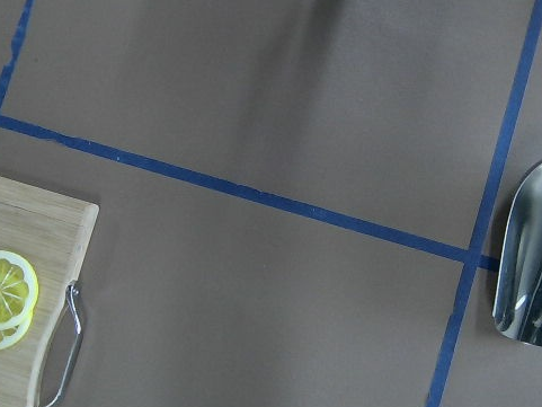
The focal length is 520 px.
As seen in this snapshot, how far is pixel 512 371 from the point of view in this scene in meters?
0.393

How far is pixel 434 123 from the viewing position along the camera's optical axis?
40.8 cm

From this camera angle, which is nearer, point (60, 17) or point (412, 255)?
point (412, 255)

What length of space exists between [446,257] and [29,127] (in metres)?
0.348

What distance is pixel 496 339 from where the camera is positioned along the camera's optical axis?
1.296ft

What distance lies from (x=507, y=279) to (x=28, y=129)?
1.280 ft

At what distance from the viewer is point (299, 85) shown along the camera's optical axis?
0.415m

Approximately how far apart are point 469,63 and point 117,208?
0.302m

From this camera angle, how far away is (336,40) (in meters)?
0.416

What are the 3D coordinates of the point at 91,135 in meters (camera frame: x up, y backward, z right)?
(0.055, -0.422, -0.145)

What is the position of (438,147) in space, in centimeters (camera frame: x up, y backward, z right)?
(4.4, -40.6, 13.1)

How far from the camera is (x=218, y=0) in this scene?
423 mm

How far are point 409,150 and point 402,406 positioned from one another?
19.5 centimetres

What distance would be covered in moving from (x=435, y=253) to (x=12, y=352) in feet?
1.084

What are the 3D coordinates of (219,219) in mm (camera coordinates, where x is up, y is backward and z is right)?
(-12, -412, -41)

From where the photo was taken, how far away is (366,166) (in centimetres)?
40.8

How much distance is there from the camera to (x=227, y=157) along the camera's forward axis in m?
0.415

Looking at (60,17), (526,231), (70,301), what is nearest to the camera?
(526,231)

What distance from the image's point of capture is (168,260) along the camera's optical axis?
41.2 cm

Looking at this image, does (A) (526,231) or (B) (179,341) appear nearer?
(A) (526,231)

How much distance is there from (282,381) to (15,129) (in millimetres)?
294

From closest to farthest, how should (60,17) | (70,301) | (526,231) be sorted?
(526,231) < (70,301) < (60,17)
